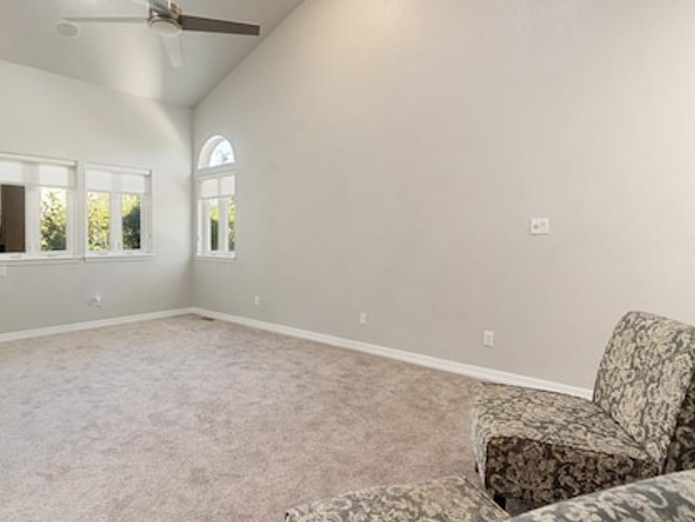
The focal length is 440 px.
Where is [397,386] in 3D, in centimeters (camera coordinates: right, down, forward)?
(38, 103, 380)

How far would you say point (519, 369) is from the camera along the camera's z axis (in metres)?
3.95

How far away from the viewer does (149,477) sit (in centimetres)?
223

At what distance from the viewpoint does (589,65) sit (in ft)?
11.6

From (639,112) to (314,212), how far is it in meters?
3.10

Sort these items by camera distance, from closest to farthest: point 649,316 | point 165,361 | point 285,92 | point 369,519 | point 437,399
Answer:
point 369,519
point 649,316
point 437,399
point 165,361
point 285,92

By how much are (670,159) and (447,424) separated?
94.9 inches

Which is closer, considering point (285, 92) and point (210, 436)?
point (210, 436)

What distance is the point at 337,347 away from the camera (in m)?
4.96

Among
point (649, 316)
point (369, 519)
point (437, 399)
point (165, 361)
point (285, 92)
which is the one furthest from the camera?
point (285, 92)

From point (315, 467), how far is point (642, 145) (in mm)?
3155

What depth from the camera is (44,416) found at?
286 cm

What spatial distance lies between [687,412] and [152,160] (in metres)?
6.26

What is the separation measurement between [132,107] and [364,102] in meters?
3.43

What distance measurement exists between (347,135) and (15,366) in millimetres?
4041

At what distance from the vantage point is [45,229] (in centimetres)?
511

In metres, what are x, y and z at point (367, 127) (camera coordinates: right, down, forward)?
(0.18, -1.43, 4.67)

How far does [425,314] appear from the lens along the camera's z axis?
14.5 feet

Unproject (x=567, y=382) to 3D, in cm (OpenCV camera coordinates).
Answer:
(169, 94, 376)

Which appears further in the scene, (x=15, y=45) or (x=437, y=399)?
(x=15, y=45)

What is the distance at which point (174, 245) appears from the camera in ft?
21.1

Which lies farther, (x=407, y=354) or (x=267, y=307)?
(x=267, y=307)

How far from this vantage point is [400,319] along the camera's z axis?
4.58m
